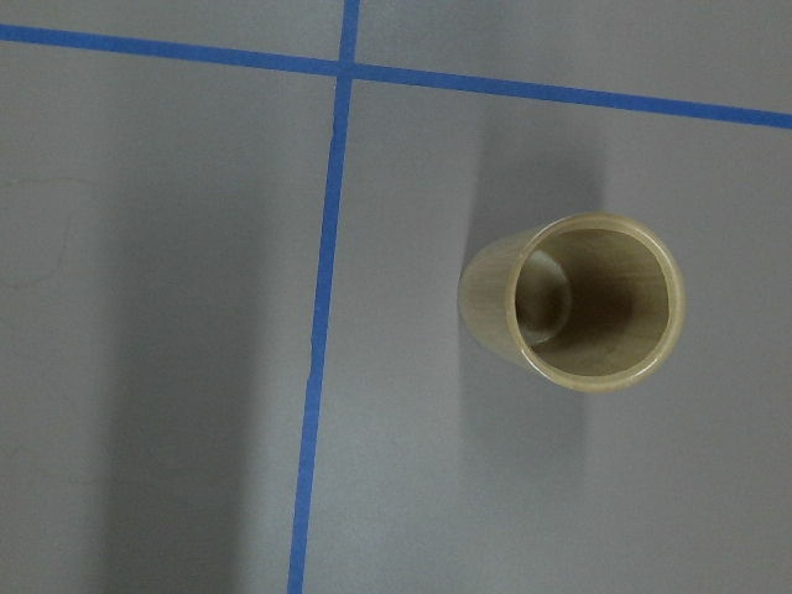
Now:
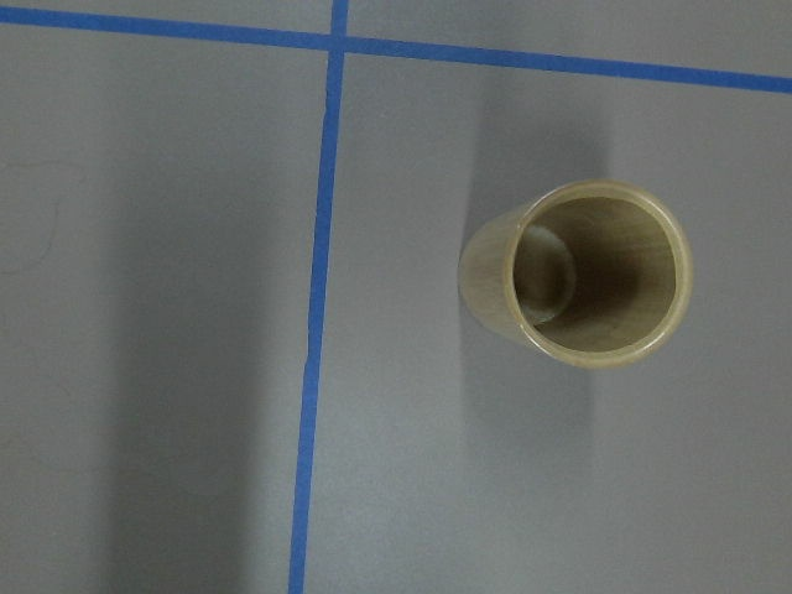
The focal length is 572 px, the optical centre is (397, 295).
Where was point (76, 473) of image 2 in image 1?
[78, 484]
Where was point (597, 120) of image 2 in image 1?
[594, 149]
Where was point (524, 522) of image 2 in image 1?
[518, 538]
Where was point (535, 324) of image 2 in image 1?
[533, 346]
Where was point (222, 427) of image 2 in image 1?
[224, 441]
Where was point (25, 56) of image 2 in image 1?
[39, 74]
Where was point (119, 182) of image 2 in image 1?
[129, 199]
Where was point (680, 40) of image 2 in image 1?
[674, 74]
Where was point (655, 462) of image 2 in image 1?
[646, 480]
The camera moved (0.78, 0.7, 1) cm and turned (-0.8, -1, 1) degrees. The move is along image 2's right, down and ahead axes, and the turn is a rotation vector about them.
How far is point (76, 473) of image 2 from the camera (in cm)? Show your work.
Same point in image 1: (78, 484)
Lens distortion: small
Without the rotation = (78, 484) rotated by (0.8, 1, -1) degrees = (96, 479)
Disparity in x = 96 - 76 = 20 px
Pixels from centre = 96 - 397 = -301 px
Depth = (focal length * move right - pixels from centre * move ahead) / disparity = (572 * 0.78 - (-301) * 1) / 20 = (446.16 - (-301)) / 20 = 747.16 / 20 = 37.4 cm
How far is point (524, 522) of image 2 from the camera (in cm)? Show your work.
Same point in image 1: (518, 538)
Lens distortion: small
Without the rotation = (518, 538) rotated by (0.8, 1, -1) degrees = (532, 527)
Disparity in x = 532 - 524 = 8 px, too small to triangulate
Depth by eye ≈ 37.9 cm
